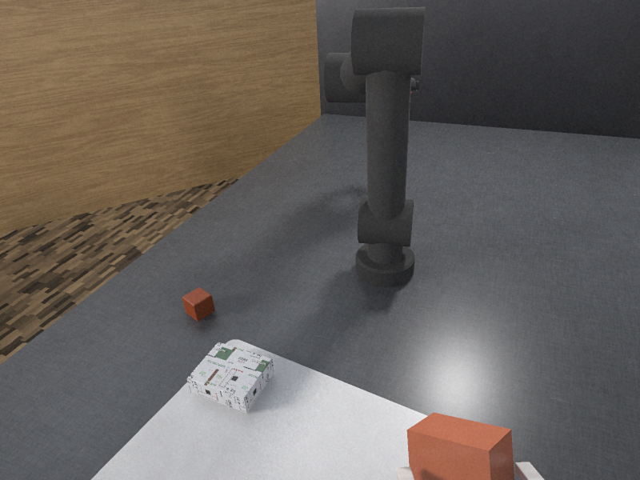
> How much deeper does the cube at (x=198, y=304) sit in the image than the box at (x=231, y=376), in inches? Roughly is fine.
5 inches
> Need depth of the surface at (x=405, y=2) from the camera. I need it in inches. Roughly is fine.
53 inches
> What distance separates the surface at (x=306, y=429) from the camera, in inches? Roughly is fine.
22 inches
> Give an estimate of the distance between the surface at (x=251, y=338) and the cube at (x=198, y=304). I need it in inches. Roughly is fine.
4 inches
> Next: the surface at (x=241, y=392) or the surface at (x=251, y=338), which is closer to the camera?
The surface at (x=241, y=392)
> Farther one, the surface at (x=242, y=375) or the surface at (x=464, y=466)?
The surface at (x=242, y=375)
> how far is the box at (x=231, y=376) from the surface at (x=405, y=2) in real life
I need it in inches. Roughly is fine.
48 inches
